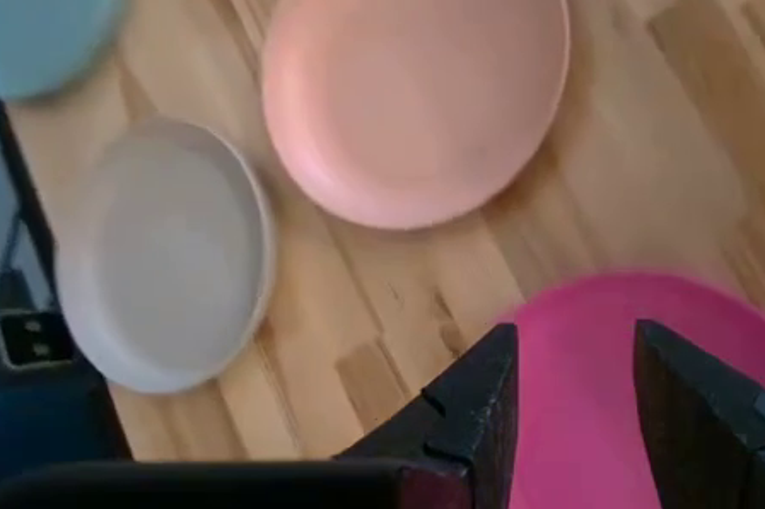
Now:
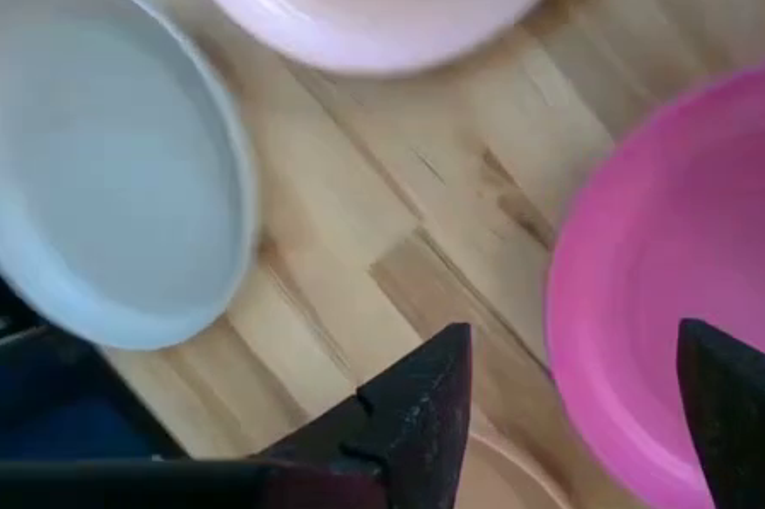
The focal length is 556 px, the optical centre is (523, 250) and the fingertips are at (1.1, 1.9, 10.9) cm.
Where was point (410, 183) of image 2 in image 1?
[380, 306]
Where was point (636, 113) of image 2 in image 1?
[543, 285]
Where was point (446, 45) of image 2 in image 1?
[424, 217]
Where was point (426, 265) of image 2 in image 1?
[377, 367]
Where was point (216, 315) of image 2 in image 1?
[209, 375]
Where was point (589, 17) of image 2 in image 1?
[523, 217]
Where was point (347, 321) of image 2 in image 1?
[307, 401]
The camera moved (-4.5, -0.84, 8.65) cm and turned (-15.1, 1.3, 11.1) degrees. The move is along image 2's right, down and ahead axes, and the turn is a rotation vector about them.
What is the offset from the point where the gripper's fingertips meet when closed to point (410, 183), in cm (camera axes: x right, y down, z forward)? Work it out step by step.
Same point in image 1: (380, 306)
Lens distortion: small
Without the rotation = (380, 306) rotated by (15.1, -1.3, -11.1) degrees = (366, 187)
Shift in x = 366 - 410 = -44 px
Pixels from centre = 366 - 523 = -157 px
Depth = (focal length * move right - pixels from centre * move ahead) / shift = (556 * (-4.5) - (-157) * 8.65) / (-44) = (-2502 - (-1358.05)) / (-44) = -1143.95 / (-44) = 26.0 cm
Right of the camera = (x - centre x) * depth / focal length = (410 - 523) * 26.0 / 556 = -5.3 cm
Down from the camera = (y - centre y) * depth / focal length = (183 - 250) * 26.0 / 556 = -3.1 cm
From the fingertips = (right, down, depth) - fingertips = (-5.3, -3.1, 26.0) - (1.1, 1.9, 10.9) = (-6.4, -5.0, 15.1) cm
Is that point where the fingertips would close? no
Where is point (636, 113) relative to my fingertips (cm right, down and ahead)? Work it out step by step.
Same point in image 1: (543, 285)
Lens distortion: small
Without the rotation = (543, 285) rotated by (15.1, -1.3, -11.1) degrees = (523, 134)
Shift in x = 523 - 636 = -113 px
Pixels from centre = 523 - 523 = 0 px
Depth = (focal length * move right - pixels from centre * move ahead) / shift = (556 * (-4.5) - 0 * 8.65) / (-113) = (-2502 - 0) / (-113) = -2502 / (-113) = 22.1 cm
Right of the camera = (x - centre x) * depth / focal length = (636 - 523) * 22.1 / 556 = 4.5 cm
Down from the camera = (y - centre y) * depth / focal length = (113 - 250) * 22.1 / 556 = -5.4 cm
From the fingertips = (right, down, depth) - fingertips = (4.5, -5.4, 22.1) - (1.1, 1.9, 10.9) = (3.4, -7.3, 11.2) cm
Is that point where the fingertips would close? no
